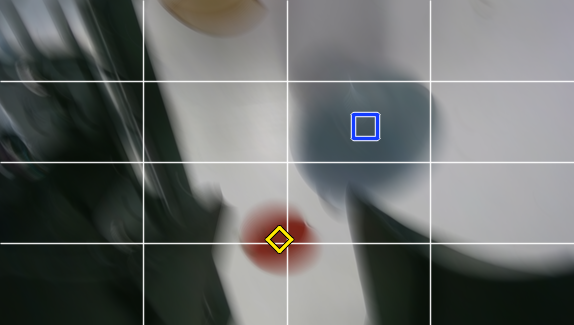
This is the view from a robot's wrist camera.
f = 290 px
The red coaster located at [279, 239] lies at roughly 34.0 centimeters from the camera.
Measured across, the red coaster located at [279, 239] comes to 8.5 centimeters.
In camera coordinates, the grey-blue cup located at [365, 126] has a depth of 22.7 centimeters.
